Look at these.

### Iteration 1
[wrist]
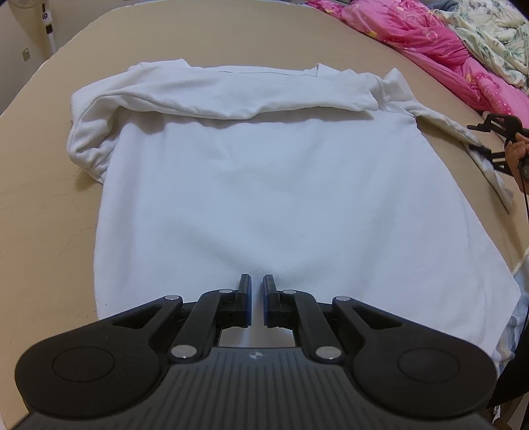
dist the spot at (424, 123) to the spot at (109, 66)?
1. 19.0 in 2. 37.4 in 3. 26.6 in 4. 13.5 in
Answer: 3

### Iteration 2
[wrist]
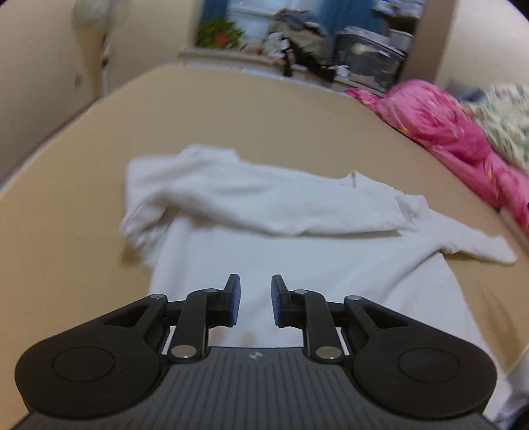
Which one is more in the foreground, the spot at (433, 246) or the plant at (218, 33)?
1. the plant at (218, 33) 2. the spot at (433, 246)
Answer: 2
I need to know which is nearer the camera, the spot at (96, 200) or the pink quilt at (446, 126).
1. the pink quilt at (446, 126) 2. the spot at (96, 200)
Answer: 2
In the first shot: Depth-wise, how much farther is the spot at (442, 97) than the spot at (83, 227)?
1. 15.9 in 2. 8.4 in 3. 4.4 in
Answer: 1

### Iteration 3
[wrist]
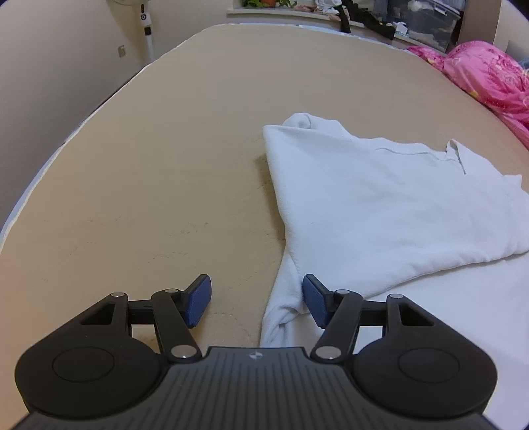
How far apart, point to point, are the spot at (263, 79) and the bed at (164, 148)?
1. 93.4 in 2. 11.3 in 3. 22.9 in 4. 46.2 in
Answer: 2
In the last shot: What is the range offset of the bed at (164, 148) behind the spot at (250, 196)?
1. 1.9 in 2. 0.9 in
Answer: 1
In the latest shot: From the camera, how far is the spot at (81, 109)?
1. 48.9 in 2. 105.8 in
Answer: 1
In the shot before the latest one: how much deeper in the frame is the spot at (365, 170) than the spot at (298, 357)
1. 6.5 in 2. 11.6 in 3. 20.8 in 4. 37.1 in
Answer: 3
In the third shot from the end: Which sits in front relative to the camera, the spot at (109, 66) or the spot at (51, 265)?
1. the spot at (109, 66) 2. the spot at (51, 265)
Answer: 2
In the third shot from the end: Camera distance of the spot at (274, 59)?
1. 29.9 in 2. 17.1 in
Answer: 2
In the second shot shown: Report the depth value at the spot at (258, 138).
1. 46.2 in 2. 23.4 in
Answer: 2
